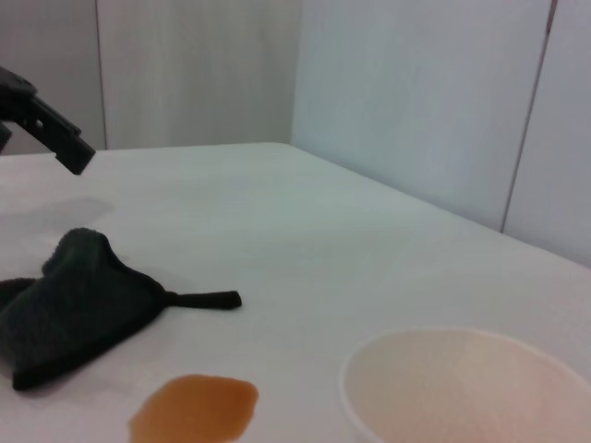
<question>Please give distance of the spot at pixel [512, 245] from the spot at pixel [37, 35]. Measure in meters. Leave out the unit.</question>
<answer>1.364</answer>
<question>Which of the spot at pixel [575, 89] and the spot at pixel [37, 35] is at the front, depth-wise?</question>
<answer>spot at pixel [575, 89]</answer>
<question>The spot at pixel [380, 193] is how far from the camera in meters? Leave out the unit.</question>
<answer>0.625</answer>
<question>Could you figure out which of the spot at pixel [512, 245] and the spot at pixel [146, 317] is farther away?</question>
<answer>spot at pixel [512, 245]</answer>
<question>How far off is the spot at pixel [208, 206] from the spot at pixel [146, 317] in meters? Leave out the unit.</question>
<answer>0.221</answer>
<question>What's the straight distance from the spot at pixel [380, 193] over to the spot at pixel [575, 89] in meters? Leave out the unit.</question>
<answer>0.227</answer>
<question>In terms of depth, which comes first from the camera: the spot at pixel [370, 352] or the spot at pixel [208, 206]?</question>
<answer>spot at pixel [370, 352]</answer>
